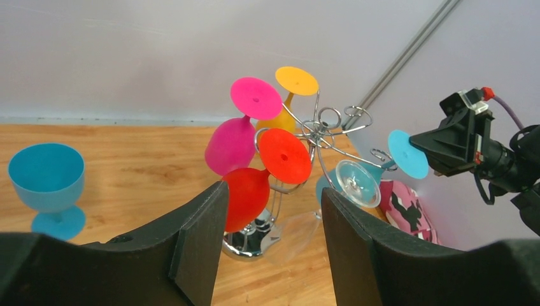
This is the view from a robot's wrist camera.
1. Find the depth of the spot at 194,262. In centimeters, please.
It's about 8.9 centimeters away.
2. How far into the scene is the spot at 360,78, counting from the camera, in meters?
That's 0.923 meters.
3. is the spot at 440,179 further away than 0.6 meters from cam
yes
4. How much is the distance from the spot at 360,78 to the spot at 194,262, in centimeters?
Somewhere around 94.0 centimeters.
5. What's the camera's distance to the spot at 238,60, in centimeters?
Looks like 67.8 centimeters.
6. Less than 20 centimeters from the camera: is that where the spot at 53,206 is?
no
